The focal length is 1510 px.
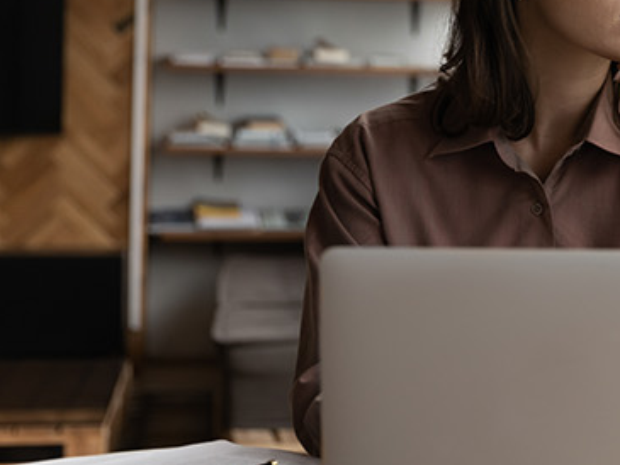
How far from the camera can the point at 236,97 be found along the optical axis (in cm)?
557

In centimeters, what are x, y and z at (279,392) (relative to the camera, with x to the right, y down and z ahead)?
(-9, 52, 505)

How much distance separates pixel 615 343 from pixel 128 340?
4449 millimetres

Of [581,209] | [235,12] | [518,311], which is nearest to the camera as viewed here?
[518,311]

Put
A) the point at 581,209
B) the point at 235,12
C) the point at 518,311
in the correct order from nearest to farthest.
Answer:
the point at 518,311
the point at 581,209
the point at 235,12

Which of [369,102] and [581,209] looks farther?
[369,102]

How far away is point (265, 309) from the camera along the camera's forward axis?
5297mm

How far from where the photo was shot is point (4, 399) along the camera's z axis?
14.7ft

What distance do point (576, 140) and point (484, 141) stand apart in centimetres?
11

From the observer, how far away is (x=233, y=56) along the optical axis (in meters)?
5.35

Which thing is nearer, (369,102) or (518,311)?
(518,311)

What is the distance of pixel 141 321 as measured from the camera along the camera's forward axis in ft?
17.7

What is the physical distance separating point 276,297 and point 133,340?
1.60 feet

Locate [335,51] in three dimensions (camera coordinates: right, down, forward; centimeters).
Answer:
(9, -63, 536)

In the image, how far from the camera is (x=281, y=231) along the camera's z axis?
5.34 metres

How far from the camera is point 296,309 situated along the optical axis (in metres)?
5.24

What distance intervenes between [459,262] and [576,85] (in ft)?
2.59

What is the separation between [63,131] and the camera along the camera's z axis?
519 centimetres

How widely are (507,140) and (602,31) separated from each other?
17 centimetres

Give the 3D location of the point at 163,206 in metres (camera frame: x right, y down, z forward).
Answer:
(-0.50, -0.10, 5.60)

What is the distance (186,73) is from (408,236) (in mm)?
3979

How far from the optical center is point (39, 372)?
490cm
